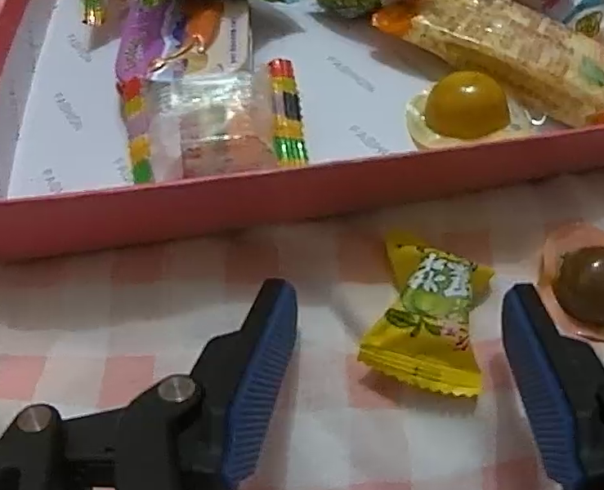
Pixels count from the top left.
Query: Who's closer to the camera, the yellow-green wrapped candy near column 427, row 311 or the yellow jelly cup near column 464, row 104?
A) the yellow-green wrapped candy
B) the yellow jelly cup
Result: A)
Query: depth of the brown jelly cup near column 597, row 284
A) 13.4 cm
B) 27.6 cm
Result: A)
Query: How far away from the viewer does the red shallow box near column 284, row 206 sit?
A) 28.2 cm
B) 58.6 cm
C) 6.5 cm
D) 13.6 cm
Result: D)
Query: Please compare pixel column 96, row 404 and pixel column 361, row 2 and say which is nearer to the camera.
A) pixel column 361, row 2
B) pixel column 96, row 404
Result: B)
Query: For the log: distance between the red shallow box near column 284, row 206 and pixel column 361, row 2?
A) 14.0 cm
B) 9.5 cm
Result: B)
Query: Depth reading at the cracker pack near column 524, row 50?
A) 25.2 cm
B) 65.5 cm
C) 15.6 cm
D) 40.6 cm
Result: C)
